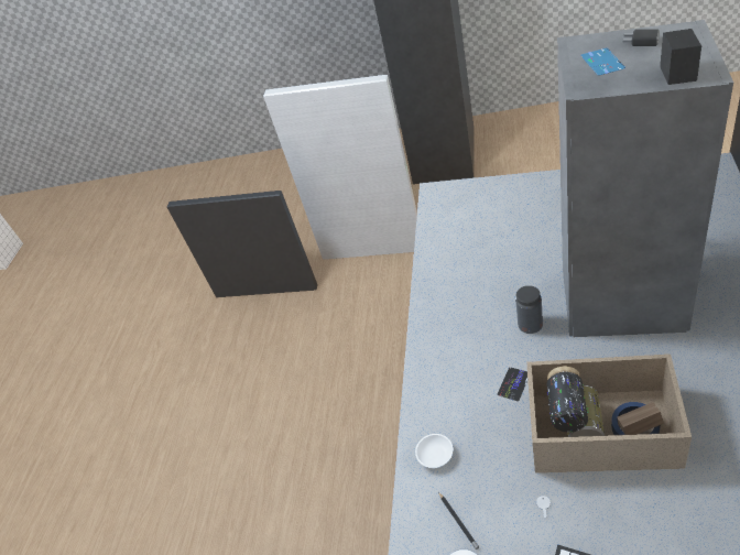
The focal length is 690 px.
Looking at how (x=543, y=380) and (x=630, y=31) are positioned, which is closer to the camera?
(x=630, y=31)

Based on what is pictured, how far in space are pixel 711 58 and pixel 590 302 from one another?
0.582m

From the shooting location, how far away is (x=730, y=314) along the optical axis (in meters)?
1.597

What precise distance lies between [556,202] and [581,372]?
0.687 metres

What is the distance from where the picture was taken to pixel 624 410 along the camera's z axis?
1.462 m

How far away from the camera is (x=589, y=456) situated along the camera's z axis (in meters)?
1.363

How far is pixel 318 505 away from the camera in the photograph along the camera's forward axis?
229.3cm

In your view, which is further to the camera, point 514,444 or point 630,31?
point 514,444

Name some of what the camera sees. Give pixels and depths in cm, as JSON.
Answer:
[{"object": "pencil", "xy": [459, 522], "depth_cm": 138.2}, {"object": "jar", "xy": [529, 309], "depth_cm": 161.8}, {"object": "bowl", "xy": [434, 450], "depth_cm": 151.4}, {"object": "card", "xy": [602, 62], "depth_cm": 126.3}]

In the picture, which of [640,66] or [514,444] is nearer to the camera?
[640,66]

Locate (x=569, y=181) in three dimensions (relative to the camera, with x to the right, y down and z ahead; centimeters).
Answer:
(39.0, -18.8, 132.6)

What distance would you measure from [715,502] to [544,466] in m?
0.330

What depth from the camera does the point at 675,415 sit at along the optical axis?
4.488ft

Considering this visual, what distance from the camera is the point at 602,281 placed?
4.934 feet

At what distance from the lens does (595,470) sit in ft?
4.594

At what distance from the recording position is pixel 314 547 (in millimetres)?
2195

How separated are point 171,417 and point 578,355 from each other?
66.78 inches

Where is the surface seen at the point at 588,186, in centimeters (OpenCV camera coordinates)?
(42.7, -17.8, 132.5)
